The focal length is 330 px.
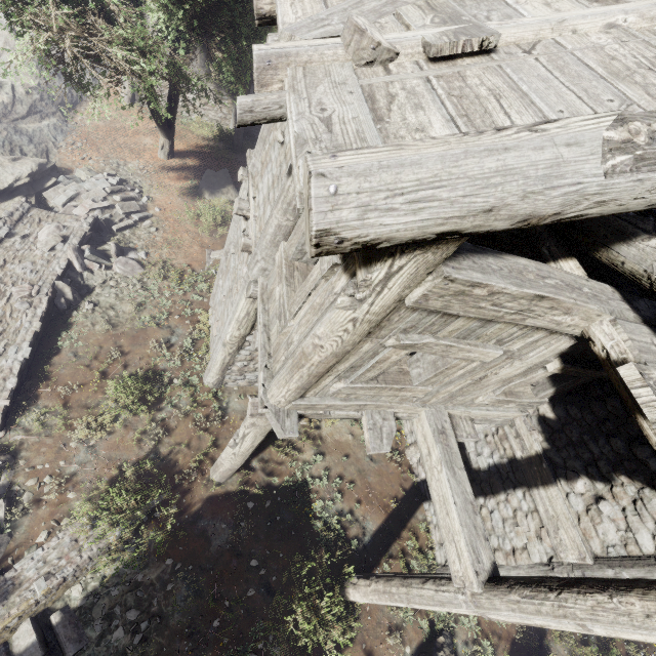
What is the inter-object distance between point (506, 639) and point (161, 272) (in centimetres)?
1296

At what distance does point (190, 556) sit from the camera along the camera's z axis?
6.39 m

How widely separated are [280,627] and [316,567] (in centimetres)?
111

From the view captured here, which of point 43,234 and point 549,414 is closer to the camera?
point 549,414

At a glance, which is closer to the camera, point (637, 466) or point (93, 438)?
point (637, 466)

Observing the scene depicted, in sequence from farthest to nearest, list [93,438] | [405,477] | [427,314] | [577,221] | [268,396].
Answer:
[405,477] > [93,438] > [268,396] > [577,221] > [427,314]

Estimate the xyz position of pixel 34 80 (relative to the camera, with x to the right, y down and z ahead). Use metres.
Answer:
(-12.29, -10.36, 13.73)

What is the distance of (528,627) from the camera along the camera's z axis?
23.7ft

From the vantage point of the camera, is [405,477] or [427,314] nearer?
[427,314]

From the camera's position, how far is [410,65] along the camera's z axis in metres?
2.95

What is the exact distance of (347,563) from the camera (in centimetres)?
693

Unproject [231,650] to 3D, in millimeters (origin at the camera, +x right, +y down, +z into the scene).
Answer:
(-1702, 5663, 5762)

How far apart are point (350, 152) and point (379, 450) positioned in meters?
3.94

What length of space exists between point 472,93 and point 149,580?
28.3 feet

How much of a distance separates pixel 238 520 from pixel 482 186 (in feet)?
24.7

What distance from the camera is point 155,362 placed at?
28.4 ft

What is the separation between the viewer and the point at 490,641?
270 inches

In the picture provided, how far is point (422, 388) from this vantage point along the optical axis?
170 inches

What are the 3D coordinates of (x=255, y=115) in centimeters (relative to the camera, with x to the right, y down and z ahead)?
(-64, -187, 288)

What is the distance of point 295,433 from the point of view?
423 cm

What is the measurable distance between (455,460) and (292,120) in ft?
15.5

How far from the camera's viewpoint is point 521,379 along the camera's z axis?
4520 mm

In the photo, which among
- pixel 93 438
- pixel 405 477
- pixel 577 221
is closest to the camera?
pixel 577 221
